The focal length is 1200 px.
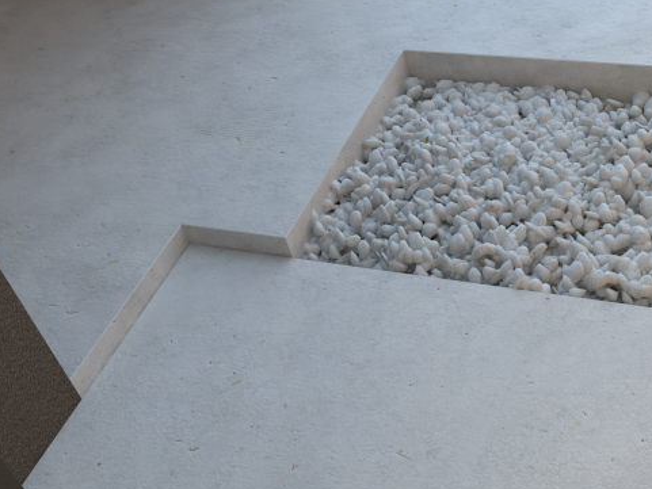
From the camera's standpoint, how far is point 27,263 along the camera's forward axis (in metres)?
2.81

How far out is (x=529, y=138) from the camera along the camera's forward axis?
111 inches

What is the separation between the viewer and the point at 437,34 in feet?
10.1

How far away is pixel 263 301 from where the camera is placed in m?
2.61

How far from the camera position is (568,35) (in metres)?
2.95

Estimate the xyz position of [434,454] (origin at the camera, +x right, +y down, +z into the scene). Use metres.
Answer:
(0.20, 0.39, 2.19)

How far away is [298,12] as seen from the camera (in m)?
3.33

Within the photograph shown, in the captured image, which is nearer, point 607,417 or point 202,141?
point 607,417

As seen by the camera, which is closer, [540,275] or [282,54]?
[540,275]

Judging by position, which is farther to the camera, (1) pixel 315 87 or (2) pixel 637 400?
(1) pixel 315 87

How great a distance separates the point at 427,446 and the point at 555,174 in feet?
2.53

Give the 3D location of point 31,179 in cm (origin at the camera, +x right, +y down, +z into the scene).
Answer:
(-72, -16, 305)

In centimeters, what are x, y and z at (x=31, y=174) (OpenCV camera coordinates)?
(-72, -17, 307)

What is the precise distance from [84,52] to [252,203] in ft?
3.13

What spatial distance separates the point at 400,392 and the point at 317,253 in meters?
0.52

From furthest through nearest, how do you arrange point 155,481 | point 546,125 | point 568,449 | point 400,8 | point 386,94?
point 400,8 > point 386,94 > point 546,125 > point 155,481 > point 568,449

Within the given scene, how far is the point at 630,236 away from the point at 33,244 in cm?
137

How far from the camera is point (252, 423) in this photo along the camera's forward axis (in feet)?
7.75

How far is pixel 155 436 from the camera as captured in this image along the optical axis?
2402 mm

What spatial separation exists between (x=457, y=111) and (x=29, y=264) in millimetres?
1074

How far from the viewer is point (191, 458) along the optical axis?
91.9 inches

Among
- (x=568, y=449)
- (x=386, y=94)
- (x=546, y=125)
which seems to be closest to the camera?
(x=568, y=449)

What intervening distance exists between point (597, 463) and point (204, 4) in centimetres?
195
